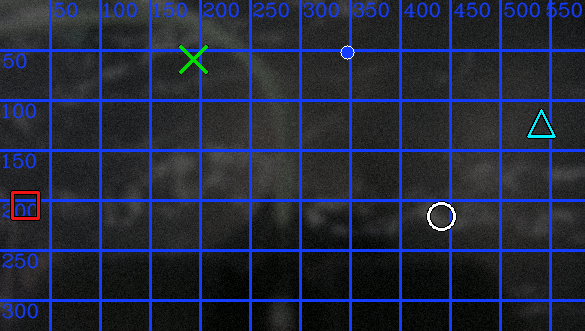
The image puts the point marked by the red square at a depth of 28.4 centimeters.
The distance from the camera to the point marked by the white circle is 15.2 centimeters.
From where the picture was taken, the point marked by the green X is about 22.7 centimeters away.
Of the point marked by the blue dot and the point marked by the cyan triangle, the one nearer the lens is the point marked by the cyan triangle.
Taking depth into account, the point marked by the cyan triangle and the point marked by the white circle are 6.4 centimeters apart.
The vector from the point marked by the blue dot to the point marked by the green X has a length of 11.8 centimeters.
